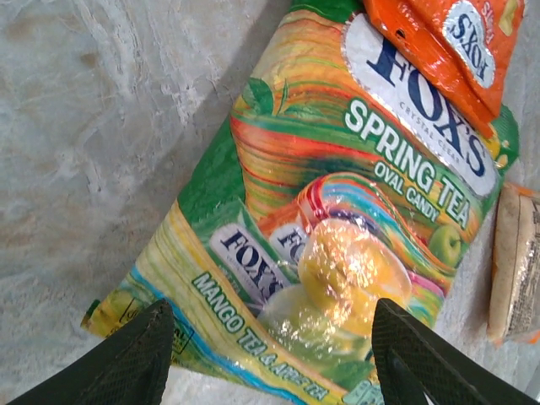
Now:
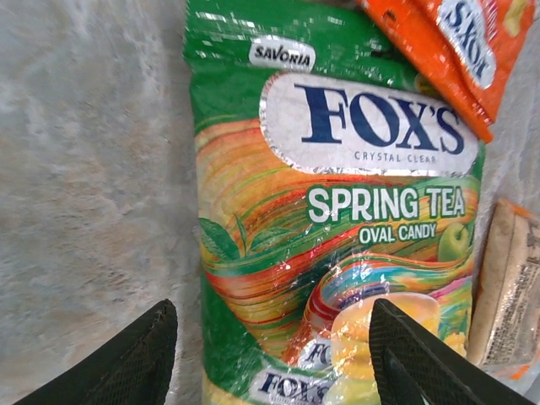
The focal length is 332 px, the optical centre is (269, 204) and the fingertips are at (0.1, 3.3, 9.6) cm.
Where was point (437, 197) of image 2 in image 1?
[449, 191]
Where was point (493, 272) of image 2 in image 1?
[505, 250]
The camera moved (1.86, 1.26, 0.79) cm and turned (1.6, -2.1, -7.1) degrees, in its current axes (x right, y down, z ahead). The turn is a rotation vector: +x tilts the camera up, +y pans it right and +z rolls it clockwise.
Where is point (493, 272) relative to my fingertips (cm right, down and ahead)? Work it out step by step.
Same point in image 1: (505, 250)
Lens distortion: small
Without the rotation = (505, 250) rotated by (-1.6, 2.1, 7.1) degrees = (517, 291)
Shift in x = 517 − 493 = 24 px
Pixels from centre = 517 − 269 = 248 px
Depth = (focal length × move right − pixels from centre × move ahead) ÷ shift = (332 × 1.86 − 248 × 0.79) ÷ 24 = (617.52 − 195.92) ÷ 24 = 421.6 ÷ 24 = 17.6 cm
Right of the camera ≈ 12.1 cm
Down from the camera ≈ 3.7 cm
Offset = (right, down, depth) − fingertips = (12.1, 3.7, 17.6) − (0.1, 3.3, 9.6) = (12.0, 0.4, 8.0) cm
Between the fingers? no
